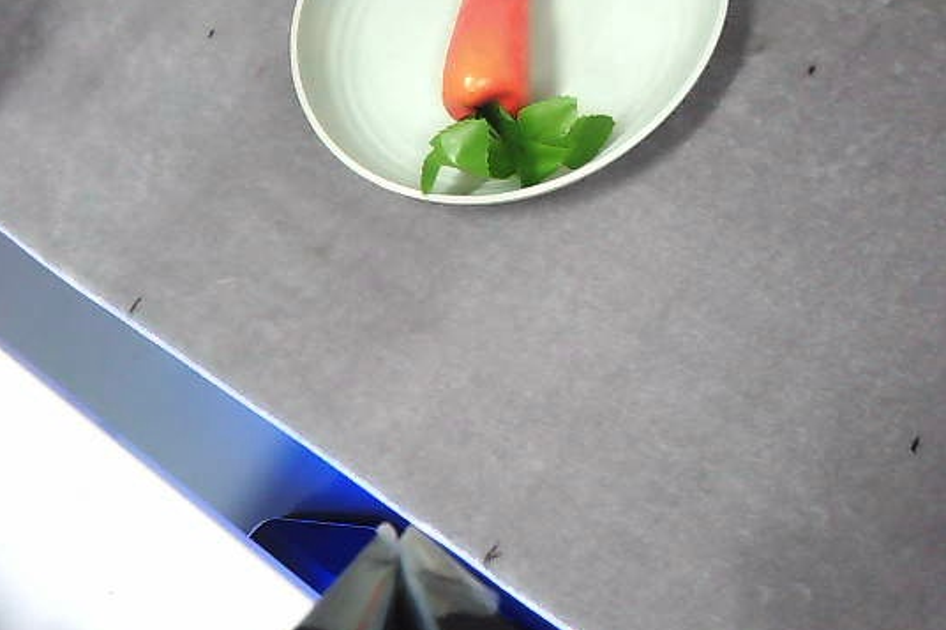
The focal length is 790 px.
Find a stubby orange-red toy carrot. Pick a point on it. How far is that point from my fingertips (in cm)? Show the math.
Where the fingertips would meet: pixel (399, 553), depth ≈ 13.4 cm
Stubby orange-red toy carrot: pixel (489, 45), depth ≈ 34.2 cm
Ahead = object depth - fingertip depth = 34.2 - 13.4 = 20.8 cm
Right of the fingertips ≈ 3.8 cm
Down from the fingertips ≈ -17.8 cm
Straight-line distance = √(ahead² + right² + down²) = √(20.8² + 3.8² + (-17.8)²) = 27.6 cm
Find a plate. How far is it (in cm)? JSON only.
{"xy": [623, 45], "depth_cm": 36.5}
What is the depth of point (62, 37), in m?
0.461
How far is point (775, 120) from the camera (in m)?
0.340
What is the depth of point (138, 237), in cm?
41.1
